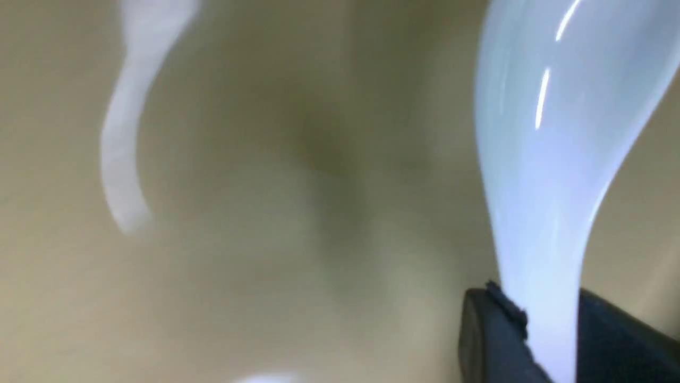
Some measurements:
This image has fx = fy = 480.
Camera-to-spot at (x=576, y=343) range? Report lengths in m. Number only.
0.100
What's the distance between the spot at (x=576, y=343) and the spot at (x=622, y=345)? Report lengths in m. Number only.
0.013
If you stretched a string from the spot at (x=608, y=346) straight to the spot at (x=579, y=322), how long would it be? Report lengths in m. Number only.
0.009
How far from the camera would you say the spot at (x=608, y=346) is? Report lengths in m. Number only.
0.090
